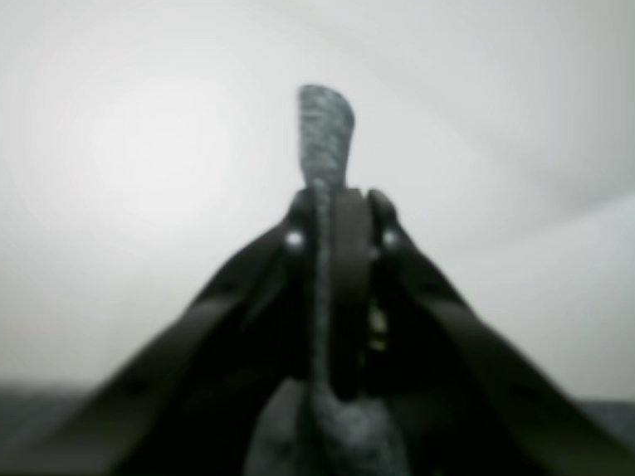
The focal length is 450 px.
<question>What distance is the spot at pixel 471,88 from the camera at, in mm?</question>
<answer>224</answer>
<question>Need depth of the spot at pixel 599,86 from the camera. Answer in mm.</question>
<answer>238</answer>
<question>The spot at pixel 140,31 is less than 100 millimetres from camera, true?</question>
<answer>no</answer>
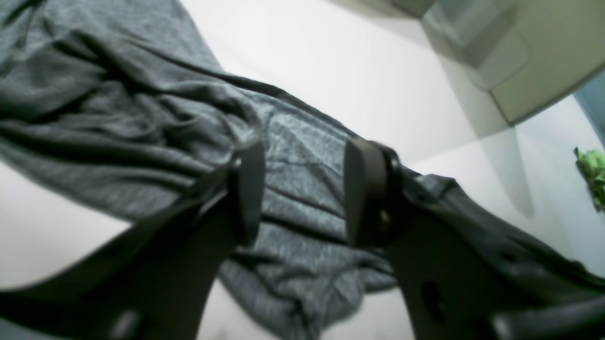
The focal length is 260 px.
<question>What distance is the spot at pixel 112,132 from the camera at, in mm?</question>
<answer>198</answer>
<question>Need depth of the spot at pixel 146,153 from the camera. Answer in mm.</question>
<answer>202</answer>
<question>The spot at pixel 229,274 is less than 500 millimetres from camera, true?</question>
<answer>yes</answer>
